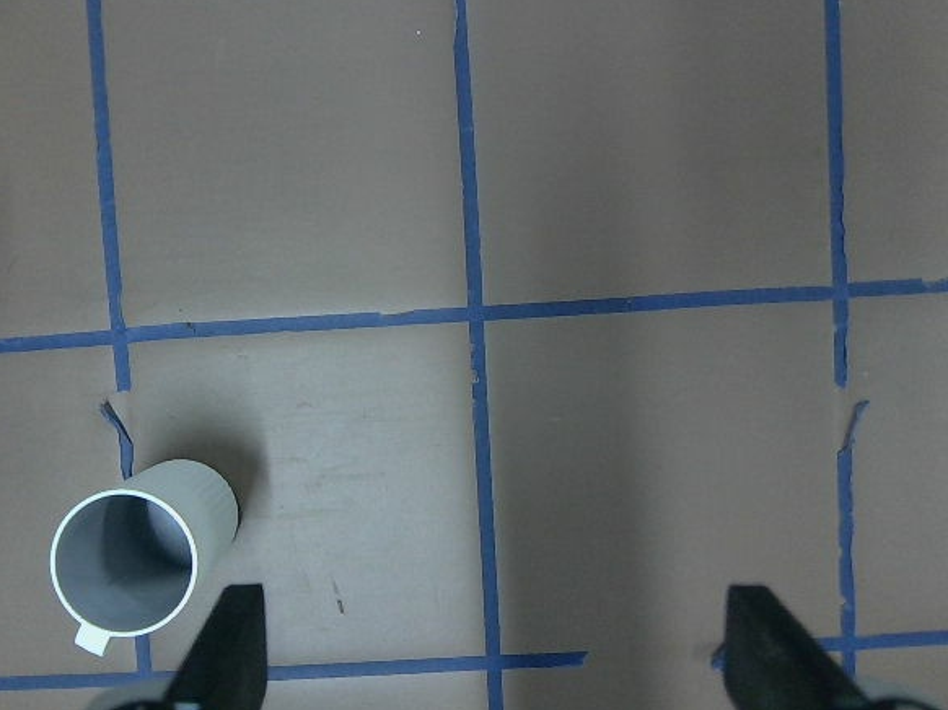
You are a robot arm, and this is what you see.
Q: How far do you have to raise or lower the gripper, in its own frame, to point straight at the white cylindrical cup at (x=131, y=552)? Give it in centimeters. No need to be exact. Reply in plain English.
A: The up/down move of the end effector in its own frame that lines it up with the white cylindrical cup at (x=131, y=552) is 12 centimeters down.
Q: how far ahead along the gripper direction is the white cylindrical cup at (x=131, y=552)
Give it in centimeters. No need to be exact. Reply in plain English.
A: The approach depth from the fingertips to the white cylindrical cup at (x=131, y=552) is about 32 centimeters.
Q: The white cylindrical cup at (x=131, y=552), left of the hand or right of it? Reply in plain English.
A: For alignment with the white cylindrical cup at (x=131, y=552), the direction of travel is left.
